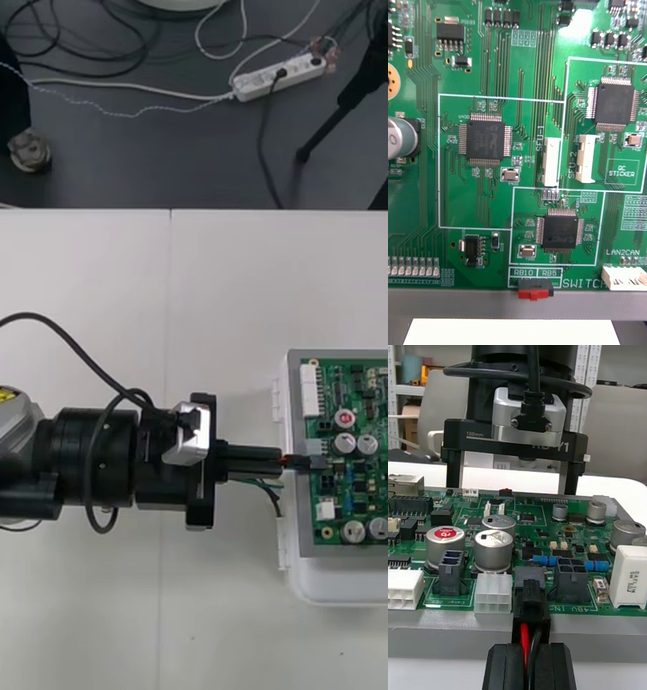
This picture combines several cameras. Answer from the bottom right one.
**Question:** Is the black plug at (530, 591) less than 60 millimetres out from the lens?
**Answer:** No

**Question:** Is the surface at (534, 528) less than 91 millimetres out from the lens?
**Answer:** No

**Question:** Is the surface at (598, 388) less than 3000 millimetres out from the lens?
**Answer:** Yes

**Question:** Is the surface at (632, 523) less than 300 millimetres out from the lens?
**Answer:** Yes

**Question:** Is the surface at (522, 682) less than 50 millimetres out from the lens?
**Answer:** No

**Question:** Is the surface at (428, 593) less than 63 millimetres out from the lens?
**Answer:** No

